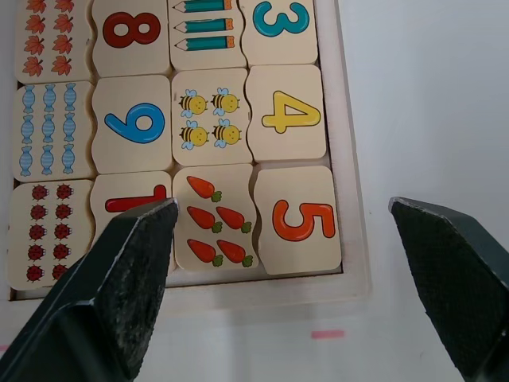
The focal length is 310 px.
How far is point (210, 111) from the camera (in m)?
0.112
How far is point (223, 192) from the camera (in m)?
0.109
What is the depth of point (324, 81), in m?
0.117
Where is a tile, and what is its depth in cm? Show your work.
Location: (294, 198)
Opposite edges: (292, 168), (301, 272)
Size in the image = sqrt((301 - 292)**2 + (272 - 168)**2) = 104 px
True size ~ 3.6 cm
Distance from the camera = focal length * true size / size in the image = 310 * 3.6 / 104 = 10.7 cm
